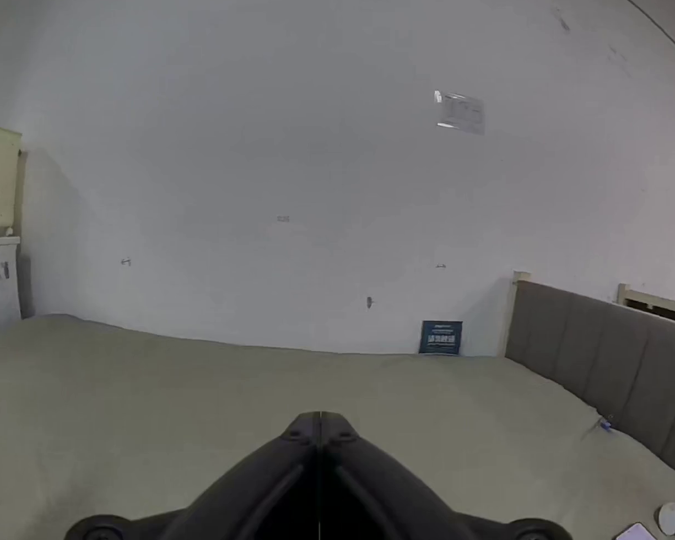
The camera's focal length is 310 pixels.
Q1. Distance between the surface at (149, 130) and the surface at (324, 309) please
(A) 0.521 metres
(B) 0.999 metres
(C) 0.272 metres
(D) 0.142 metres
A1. (B)

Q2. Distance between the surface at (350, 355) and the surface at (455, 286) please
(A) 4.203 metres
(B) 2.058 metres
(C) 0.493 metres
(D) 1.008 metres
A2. (C)

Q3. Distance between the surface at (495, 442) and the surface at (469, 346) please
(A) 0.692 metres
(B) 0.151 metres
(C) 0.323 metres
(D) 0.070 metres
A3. (A)

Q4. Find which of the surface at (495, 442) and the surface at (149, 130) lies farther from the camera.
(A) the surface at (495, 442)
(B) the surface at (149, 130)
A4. (B)

